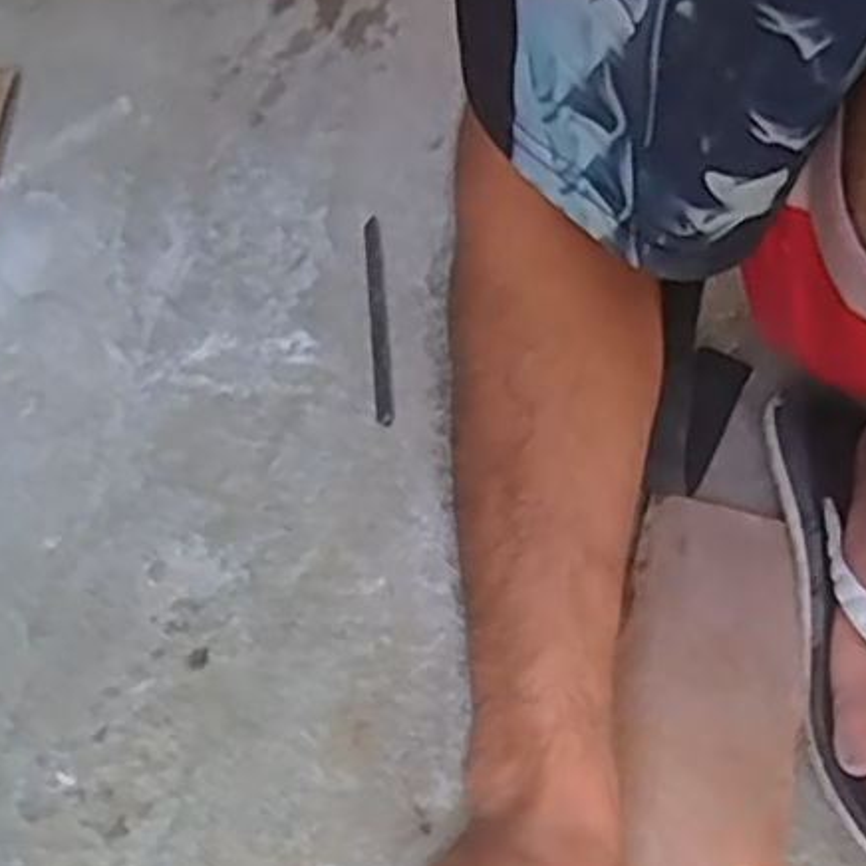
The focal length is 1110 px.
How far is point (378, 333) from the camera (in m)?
0.623
